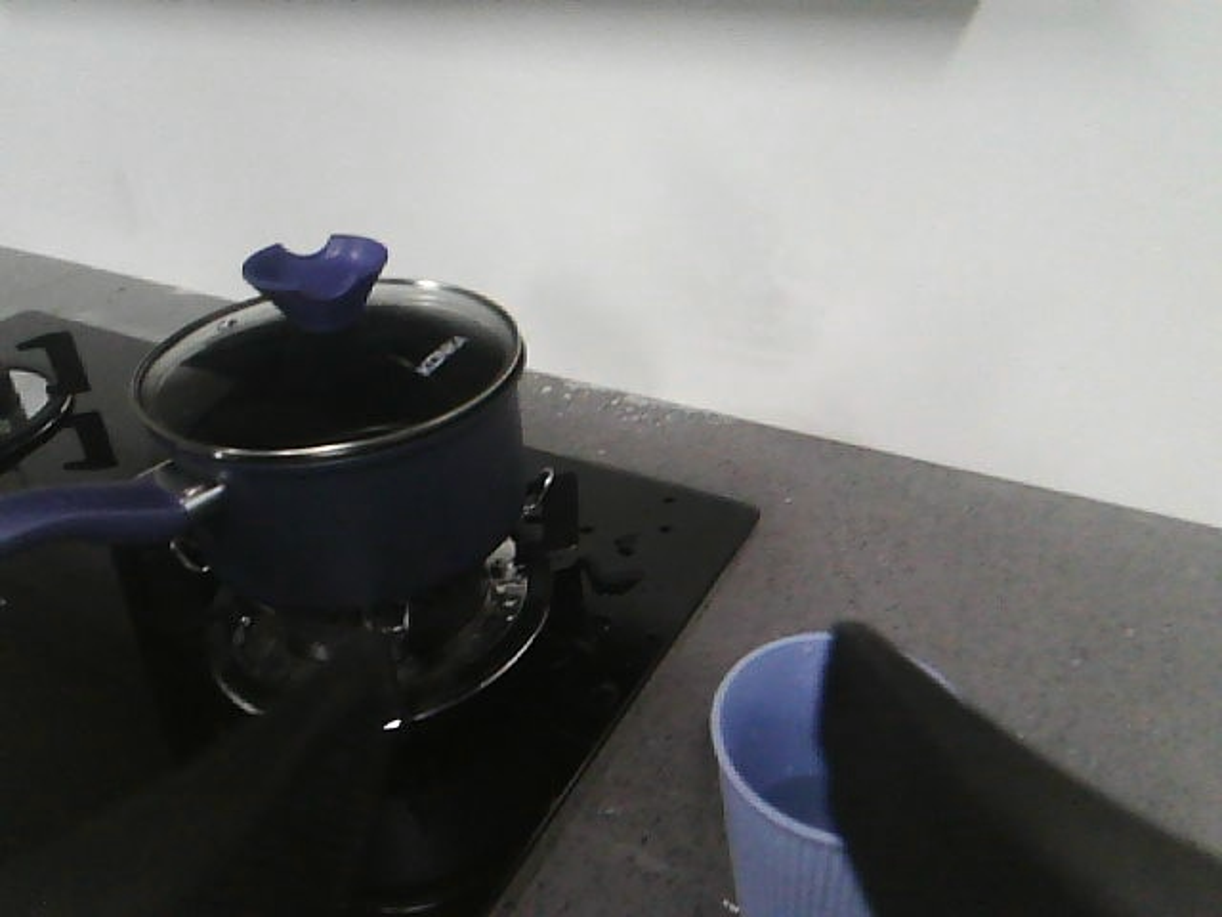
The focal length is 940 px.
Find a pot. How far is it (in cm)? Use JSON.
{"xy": [409, 497], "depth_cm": 39.3}
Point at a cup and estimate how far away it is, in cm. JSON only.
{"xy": [787, 849], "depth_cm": 28.1}
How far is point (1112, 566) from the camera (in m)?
0.523
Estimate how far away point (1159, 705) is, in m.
0.444
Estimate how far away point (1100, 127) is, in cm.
47.6
